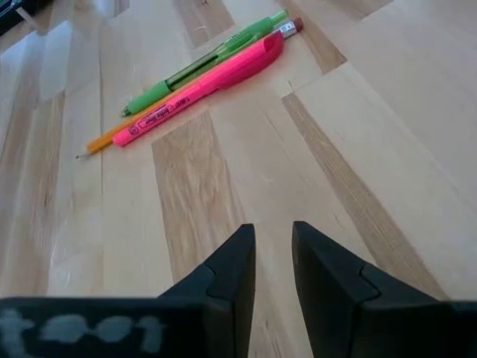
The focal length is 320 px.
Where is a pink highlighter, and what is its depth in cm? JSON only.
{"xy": [260, 54], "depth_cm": 20.4}
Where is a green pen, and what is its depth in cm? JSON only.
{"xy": [258, 29], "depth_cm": 22.1}
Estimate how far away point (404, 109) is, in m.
0.154
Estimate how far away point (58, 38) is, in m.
0.408
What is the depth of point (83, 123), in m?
0.274
